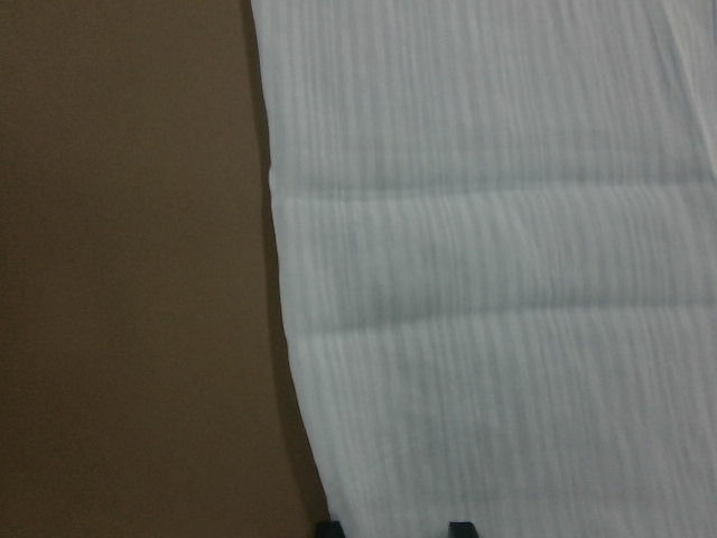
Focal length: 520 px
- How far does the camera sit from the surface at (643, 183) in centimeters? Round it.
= 18
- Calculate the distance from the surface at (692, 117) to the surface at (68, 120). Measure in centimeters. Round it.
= 21
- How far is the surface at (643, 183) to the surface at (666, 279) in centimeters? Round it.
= 3
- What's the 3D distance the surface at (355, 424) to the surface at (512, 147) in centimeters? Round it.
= 11
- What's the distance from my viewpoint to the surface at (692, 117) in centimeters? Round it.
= 18
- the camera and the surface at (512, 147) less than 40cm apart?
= Yes
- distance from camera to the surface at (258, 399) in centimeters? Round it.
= 16
